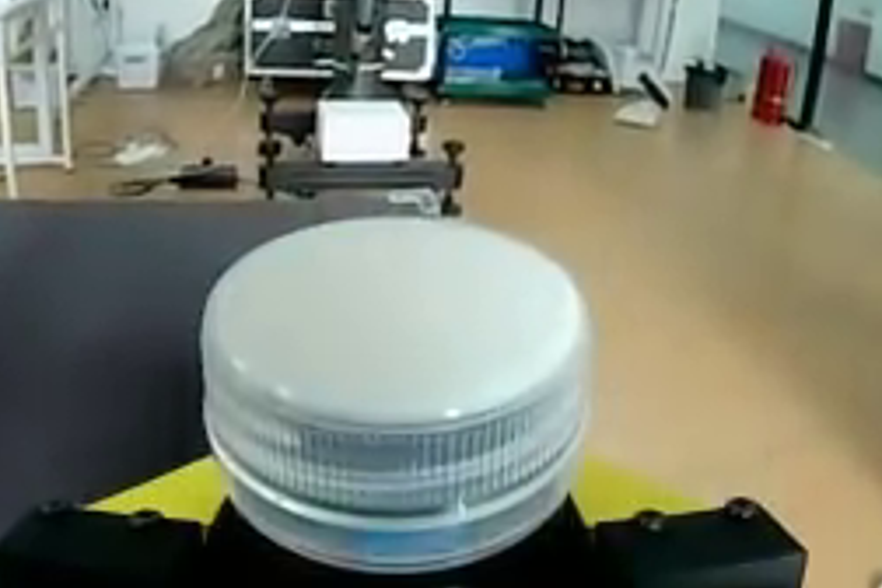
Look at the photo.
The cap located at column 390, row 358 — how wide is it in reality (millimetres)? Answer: 42mm
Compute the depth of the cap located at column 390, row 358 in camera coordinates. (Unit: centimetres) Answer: 7.6cm
